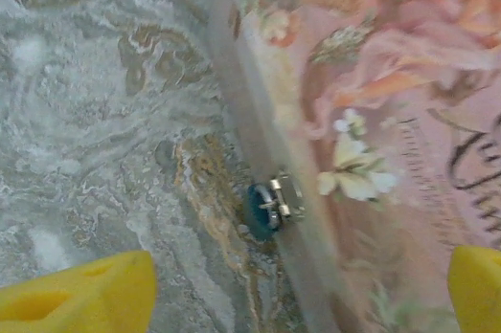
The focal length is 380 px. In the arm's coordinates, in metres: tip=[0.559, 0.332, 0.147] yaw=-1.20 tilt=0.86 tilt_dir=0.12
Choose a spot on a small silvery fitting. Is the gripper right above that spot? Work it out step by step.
Small silvery fitting: pixel (282, 199)
Going straight down, the gripper lands at: (240, 271)
Gap right in the image ≈ 0.006 m
Gap up in the image ≈ 0.026 m
Image right, in the arm's axes = (cos(yaw), sin(yaw)) = (cos(-1.20), sin(-1.20)) = (0.362, -0.932)
Image up, in the arm's axes = (-sin(yaw), cos(yaw)) = (0.932, 0.362)
Move = gap right × image right + gap up × image up = 0.006 × (0.362, -0.932) + 0.026 × (0.932, 0.362) = (0.026, 0.004) m
Target = tip + move = (0.559, 0.332) + (0.026, 0.004) = (0.585, 0.336) m
Length of the move = √(0.026² + 0.004²) = 0.026 m
Lined up (within 0.02 m)? 0.026 ≥ 0.02, so no
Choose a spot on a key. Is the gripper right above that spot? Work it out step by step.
Key: pixel (261, 209)
Going straight down, the gripper lands at: (240, 271)
Gap right in the image ≈ 0.003 m
Gap up in the image ≈ 0.026 m
Image right, in the arm's axes = (cos(yaw), sin(yaw)) = (cos(-1.20), sin(-1.20)) = (0.362, -0.932)
Image up, in the arm's axes = (-sin(yaw), cos(yaw)) = (0.932, 0.362)
Move = gap right × image right + gap up × image up = 0.003 × (0.362, -0.932) + 0.026 × (0.932, 0.362) = (0.025, 0.007) m
Target = tip + move = (0.559, 0.332) + (0.025, 0.007) = (0.584, 0.339) m
Length of the move = √(0.025² + 0.007²) = 0.026 m
Lined up (within 0.02 m)? 0.026 ≥ 0.02, so no
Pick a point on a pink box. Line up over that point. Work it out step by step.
Pink box: pixel (421, 114)
Going straight down, the gripper lands at: (240, 271)
Gap right in the image ≈ 0.065 m
Gap up in the image ≈ 0.062 m
Image right, in the arm's axes = (cos(yaw), sin(yaw)) = (cos(-1.20), sin(-1.20)) = (0.362, -0.932)
Image up, in the arm's axes = (-sin(yaw), cos(yaw)) = (0.932, 0.362)
Move = gap right × image right + gap up × image up = 0.065 × (0.362, -0.932) + 0.062 × (0.932, 0.362) = (0.081, -0.038) m
Target = tip + move = (0.559, 0.332) + (0.081, -0.038) = (0.640, 0.294) m
Length of the move = √(0.081² + (-0.038)²) = 0.089 m
Lined up already (within 0.02 m)? 0.089 ≥ 0.02, so no
